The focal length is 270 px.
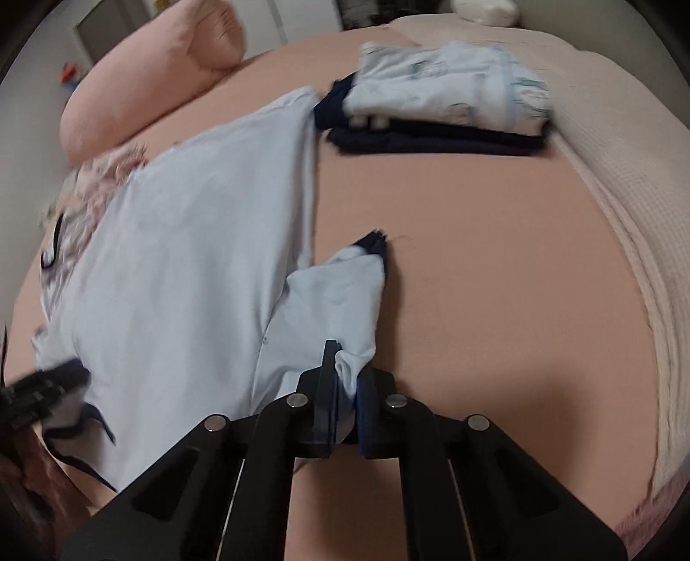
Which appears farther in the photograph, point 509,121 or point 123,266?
point 123,266

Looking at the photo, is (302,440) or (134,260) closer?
(302,440)

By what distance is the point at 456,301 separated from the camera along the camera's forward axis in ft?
0.406

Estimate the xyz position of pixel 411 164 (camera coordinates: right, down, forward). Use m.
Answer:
(0.051, -0.089, 0.183)

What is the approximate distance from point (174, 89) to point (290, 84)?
0.490 metres

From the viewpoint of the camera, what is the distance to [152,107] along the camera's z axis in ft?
1.719

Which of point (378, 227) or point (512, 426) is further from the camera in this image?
point (378, 227)

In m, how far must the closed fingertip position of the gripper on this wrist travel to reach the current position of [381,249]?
0.057

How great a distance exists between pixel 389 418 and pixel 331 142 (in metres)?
0.208

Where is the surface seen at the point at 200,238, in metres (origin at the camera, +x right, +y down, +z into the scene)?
(-0.102, -0.031, 0.169)

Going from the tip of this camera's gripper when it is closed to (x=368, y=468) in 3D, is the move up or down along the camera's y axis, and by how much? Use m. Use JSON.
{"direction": "down", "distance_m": 0.044}

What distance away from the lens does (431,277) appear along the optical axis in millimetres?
134

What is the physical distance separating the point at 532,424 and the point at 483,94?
226mm

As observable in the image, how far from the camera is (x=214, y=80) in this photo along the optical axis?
1.986ft

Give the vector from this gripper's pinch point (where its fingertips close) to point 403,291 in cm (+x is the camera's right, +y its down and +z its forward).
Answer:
(3.0, -3.2, 0.4)

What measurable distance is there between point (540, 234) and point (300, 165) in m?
0.179

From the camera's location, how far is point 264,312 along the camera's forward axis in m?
0.127

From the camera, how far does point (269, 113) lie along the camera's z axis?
0.275 m

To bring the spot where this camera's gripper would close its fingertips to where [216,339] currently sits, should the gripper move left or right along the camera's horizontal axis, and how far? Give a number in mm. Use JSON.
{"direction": "left", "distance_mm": 67}

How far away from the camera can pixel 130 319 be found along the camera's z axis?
0.461 ft

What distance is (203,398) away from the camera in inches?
4.22

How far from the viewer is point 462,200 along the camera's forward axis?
6.11 inches

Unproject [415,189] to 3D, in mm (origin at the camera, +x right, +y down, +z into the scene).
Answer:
(49, -63, 169)

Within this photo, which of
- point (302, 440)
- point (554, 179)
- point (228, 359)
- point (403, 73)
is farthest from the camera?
point (403, 73)

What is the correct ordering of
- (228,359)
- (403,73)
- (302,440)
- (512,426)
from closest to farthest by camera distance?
(302,440) < (512,426) < (228,359) < (403,73)

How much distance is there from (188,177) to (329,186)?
0.168m

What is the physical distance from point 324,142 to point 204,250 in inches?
5.82
